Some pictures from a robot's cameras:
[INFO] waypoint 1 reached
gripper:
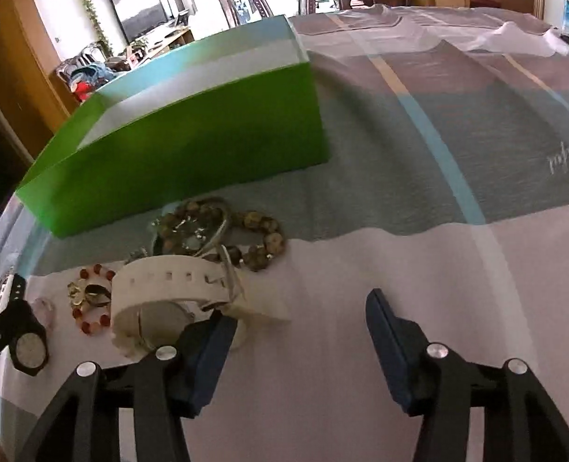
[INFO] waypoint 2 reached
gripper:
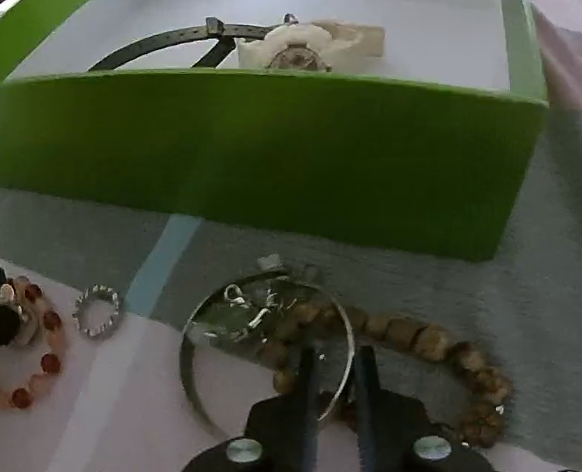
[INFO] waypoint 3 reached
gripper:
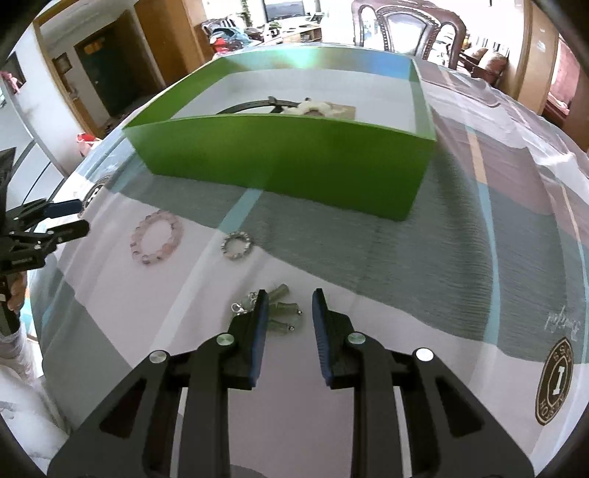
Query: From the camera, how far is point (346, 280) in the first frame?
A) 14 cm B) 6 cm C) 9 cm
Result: A) 14 cm
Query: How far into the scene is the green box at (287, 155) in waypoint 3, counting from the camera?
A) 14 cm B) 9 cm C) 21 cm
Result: A) 14 cm
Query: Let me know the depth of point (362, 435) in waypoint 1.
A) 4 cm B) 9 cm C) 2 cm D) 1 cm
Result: B) 9 cm
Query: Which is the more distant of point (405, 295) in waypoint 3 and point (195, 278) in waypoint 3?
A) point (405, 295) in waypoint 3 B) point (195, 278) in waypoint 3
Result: B) point (195, 278) in waypoint 3
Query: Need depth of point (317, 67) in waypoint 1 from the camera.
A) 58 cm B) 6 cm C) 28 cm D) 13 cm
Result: C) 28 cm
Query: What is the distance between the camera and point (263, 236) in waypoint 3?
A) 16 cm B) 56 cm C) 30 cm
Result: A) 16 cm
